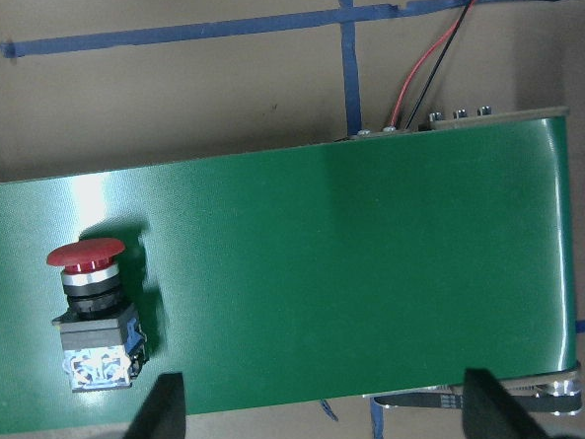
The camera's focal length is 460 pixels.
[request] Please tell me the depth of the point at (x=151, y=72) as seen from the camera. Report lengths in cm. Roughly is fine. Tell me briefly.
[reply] The camera is separated from the point at (x=151, y=72) by 32 centimetres.
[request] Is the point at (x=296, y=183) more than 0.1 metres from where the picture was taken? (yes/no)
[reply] Yes
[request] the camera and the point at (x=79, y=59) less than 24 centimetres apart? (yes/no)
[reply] No
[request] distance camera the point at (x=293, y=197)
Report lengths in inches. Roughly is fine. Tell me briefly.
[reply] From the lens, the point at (x=293, y=197) is about 10 inches away.
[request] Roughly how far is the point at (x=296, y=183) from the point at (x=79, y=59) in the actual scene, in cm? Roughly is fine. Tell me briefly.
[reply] The point at (x=79, y=59) lies at a distance from the point at (x=296, y=183) of about 18 centimetres.
